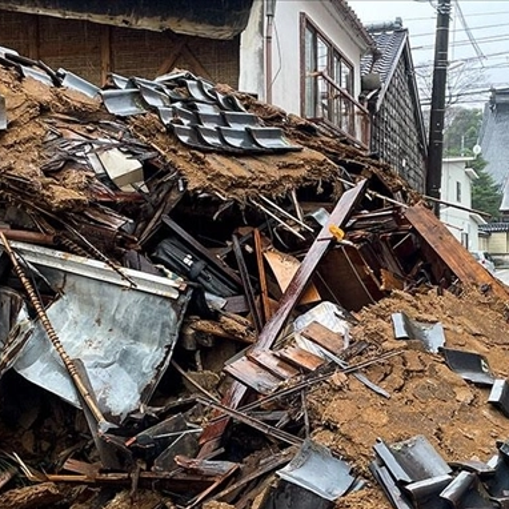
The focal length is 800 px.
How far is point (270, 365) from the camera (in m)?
5.840
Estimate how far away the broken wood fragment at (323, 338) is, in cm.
617.2
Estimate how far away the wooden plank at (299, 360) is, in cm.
583.2
